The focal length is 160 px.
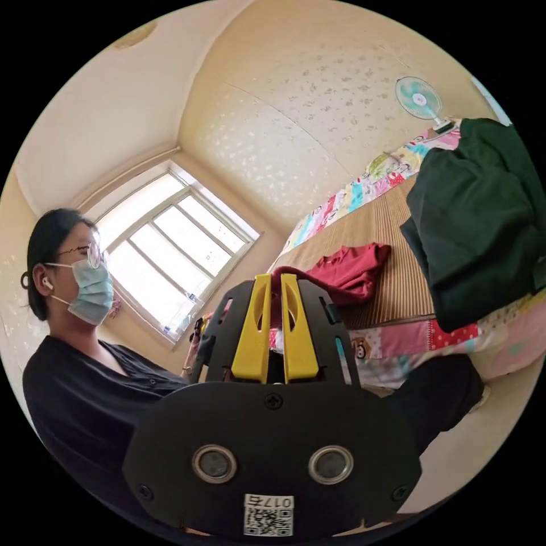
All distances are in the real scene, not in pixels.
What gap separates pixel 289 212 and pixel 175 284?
174.8 cm

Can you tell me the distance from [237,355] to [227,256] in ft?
7.259

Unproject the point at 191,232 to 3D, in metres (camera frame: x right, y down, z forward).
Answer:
(-1.122, -0.634, 1.994)

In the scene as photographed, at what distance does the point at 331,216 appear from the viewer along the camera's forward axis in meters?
1.206

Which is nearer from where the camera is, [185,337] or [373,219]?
[373,219]

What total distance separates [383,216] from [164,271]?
7.065 ft

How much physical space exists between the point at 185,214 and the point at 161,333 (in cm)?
163.3

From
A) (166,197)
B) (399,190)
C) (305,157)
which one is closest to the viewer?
(399,190)

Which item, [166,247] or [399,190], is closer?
[399,190]

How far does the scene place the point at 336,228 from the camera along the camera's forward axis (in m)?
1.004

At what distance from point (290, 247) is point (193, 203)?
5.642ft

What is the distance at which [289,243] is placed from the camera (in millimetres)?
1736

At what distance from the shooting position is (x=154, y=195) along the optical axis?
6.170 ft

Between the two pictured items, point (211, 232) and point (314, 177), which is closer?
point (314, 177)

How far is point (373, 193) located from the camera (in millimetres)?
882

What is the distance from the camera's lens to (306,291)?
99mm

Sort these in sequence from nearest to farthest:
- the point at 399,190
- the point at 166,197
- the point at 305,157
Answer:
the point at 399,190 → the point at 305,157 → the point at 166,197

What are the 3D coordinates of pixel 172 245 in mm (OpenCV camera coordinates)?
(-1289, -430, 1804)

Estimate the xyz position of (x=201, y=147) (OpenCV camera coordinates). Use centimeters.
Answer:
(-108.3, -200.2, 180.6)

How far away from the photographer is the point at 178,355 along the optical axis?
1.446 meters

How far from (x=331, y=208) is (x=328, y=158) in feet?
1.880

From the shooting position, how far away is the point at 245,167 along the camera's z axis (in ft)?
6.009

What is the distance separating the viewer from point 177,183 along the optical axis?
210.2 cm
